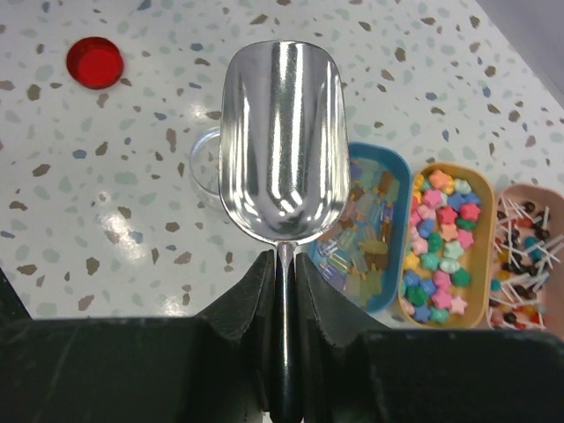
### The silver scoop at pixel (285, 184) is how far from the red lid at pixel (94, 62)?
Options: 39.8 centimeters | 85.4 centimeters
39.8 centimeters

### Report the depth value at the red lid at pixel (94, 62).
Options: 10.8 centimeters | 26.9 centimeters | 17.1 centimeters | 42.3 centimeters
42.3 centimeters

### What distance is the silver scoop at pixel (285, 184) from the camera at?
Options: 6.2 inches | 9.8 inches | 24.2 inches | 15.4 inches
6.2 inches

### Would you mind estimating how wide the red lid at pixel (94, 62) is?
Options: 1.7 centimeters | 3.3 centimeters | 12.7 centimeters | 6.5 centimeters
6.5 centimeters

